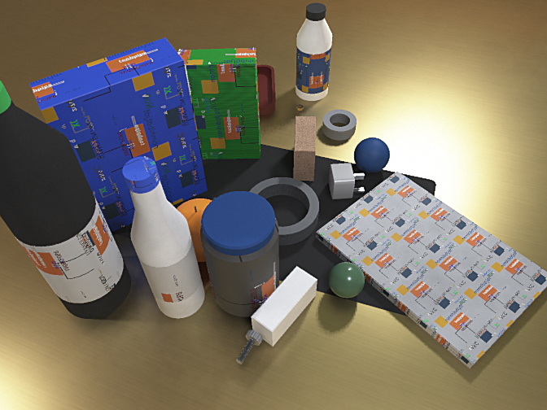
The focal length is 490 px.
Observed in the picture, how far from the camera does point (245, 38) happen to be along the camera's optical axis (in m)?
0.98

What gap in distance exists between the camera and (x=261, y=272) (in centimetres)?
52.5

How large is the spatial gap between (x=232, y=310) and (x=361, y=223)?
0.690 ft

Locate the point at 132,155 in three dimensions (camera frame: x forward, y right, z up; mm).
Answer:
(606, -176, 61)

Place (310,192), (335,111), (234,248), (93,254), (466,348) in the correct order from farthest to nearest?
(335,111)
(310,192)
(466,348)
(93,254)
(234,248)

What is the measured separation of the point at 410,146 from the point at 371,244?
8.30 inches

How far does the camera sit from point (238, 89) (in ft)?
2.18

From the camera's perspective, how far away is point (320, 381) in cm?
54.5

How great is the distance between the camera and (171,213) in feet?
1.58

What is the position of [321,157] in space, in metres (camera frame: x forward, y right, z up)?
(0.764, 0.074, 0.073)

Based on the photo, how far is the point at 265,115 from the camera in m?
0.83

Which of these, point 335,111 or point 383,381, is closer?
point 383,381

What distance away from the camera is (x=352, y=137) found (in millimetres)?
792

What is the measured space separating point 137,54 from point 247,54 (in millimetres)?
150

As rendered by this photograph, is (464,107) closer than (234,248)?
No

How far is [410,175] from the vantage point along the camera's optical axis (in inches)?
29.02

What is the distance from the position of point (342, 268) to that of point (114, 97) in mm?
325
